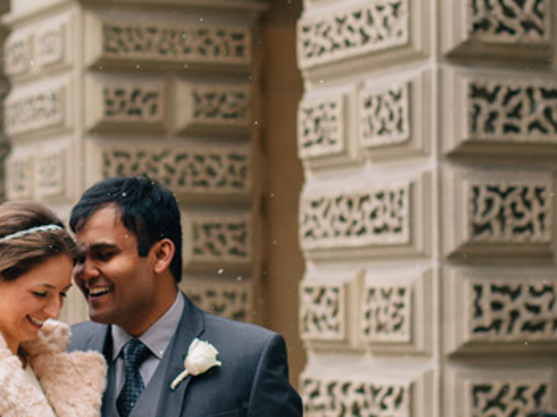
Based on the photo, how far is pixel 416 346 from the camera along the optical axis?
6894 millimetres

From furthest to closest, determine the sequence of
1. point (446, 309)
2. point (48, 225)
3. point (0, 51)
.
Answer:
1. point (0, 51)
2. point (446, 309)
3. point (48, 225)

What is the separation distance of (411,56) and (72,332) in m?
3.03

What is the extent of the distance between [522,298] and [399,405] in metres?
0.66

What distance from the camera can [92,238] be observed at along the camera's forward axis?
405 cm

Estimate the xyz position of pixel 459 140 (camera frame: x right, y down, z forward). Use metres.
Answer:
(0.73, -0.27, 6.86)

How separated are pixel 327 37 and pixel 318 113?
341 millimetres

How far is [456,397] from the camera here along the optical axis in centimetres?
681

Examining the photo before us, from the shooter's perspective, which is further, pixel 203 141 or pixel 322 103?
pixel 203 141

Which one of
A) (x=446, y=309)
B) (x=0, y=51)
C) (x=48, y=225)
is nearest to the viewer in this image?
(x=48, y=225)

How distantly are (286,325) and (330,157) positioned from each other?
3.20 metres

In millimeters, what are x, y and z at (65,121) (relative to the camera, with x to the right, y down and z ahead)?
(-1243, -510, 9923)

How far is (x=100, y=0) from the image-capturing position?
32.4ft

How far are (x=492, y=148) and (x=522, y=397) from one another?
1017mm

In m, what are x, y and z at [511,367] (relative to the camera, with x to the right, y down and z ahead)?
(0.95, 0.65, 6.94)

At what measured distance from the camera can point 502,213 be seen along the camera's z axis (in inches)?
273

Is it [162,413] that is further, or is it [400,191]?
[400,191]

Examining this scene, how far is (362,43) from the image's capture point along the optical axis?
7.28m

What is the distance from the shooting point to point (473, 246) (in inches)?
270

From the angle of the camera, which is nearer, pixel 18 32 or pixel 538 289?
pixel 538 289

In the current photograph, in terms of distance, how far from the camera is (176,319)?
13.6 feet

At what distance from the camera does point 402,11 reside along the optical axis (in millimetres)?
7007

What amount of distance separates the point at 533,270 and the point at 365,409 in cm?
92
